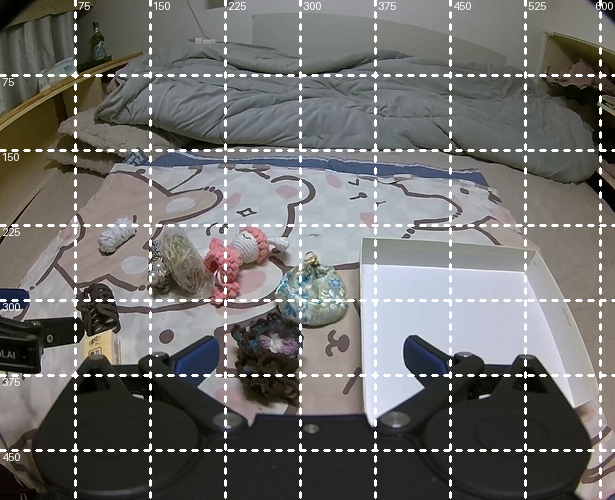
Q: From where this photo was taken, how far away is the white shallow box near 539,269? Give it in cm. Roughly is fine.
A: The image puts the white shallow box near 539,269 at a depth of 36 centimetres.
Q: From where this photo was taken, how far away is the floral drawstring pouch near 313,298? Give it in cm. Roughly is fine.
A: From where the picture was taken, the floral drawstring pouch near 313,298 is about 34 centimetres away.
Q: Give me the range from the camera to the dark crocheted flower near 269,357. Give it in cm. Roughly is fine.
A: The dark crocheted flower near 269,357 has a depth from the camera of 26 centimetres.
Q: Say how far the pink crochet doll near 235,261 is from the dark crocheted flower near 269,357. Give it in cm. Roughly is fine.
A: The 3D distance between the pink crochet doll near 235,261 and the dark crocheted flower near 269,357 comes to 15 centimetres.
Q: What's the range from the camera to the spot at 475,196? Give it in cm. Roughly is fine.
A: The distance from the camera to the spot at 475,196 is 55 centimetres.
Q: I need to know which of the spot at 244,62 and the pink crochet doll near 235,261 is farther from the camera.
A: As for the spot at 244,62 and the pink crochet doll near 235,261, the farther away is the spot at 244,62.
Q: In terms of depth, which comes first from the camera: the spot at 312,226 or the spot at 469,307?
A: Of the spot at 312,226 and the spot at 469,307, the shallower in depth is the spot at 469,307.
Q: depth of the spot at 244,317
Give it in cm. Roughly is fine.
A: The camera's distance to the spot at 244,317 comes out to 35 centimetres.
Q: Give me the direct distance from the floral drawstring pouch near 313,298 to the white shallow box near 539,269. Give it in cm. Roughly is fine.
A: The distance of the floral drawstring pouch near 313,298 from the white shallow box near 539,269 is about 37 centimetres.
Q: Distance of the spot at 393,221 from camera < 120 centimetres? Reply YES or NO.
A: YES
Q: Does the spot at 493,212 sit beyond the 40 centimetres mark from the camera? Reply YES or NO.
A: YES
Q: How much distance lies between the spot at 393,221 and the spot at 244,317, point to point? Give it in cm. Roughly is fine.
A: Taking depth into account, the spot at 393,221 and the spot at 244,317 are 31 centimetres apart.
